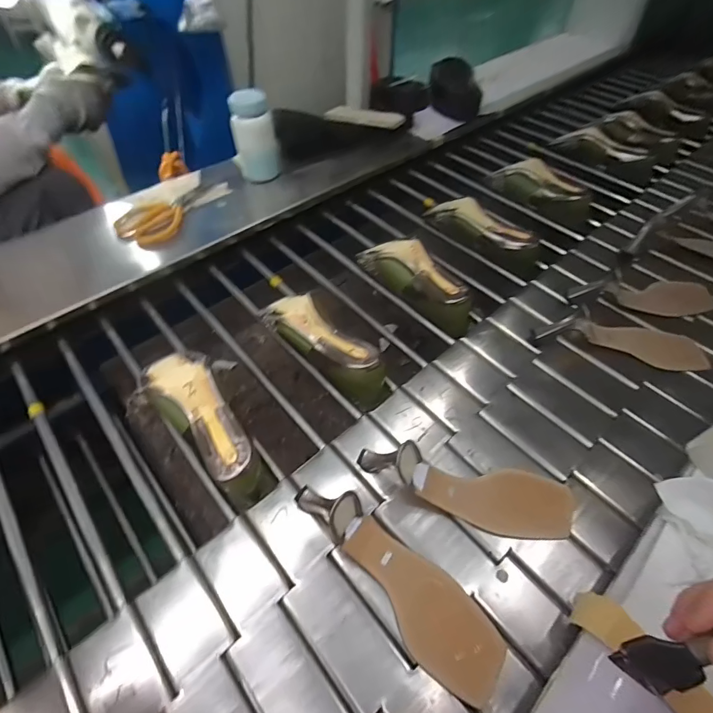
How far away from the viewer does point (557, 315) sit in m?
0.658

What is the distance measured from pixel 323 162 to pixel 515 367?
1.847 feet

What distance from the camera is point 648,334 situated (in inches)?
24.42

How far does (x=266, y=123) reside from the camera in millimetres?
720

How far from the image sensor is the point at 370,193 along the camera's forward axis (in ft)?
2.715

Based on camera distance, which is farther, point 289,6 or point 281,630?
point 289,6

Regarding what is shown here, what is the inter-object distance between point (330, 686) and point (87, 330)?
2.087 feet

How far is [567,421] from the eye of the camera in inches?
20.46

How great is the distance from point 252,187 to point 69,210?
378 mm

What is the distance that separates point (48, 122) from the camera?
752mm

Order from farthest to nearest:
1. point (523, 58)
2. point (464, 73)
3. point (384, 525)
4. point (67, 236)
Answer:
point (523, 58)
point (464, 73)
point (67, 236)
point (384, 525)

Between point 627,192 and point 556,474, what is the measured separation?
0.660m

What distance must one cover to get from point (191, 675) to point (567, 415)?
19.91 inches

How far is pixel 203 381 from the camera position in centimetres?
47.5

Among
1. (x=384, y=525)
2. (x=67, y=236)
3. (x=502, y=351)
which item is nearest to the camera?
(x=384, y=525)

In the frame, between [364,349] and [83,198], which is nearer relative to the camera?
[364,349]

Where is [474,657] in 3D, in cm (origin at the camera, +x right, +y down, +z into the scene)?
(10.9, 28.0, 37.1)

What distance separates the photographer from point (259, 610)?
0.394 metres

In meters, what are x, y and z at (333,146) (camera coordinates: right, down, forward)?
(-0.048, -0.437, 0.828)

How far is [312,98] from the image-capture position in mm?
960

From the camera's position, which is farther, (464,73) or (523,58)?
(523,58)

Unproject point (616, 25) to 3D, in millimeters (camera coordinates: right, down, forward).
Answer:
(720, -917, 1104)

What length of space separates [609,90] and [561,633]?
4.768 feet
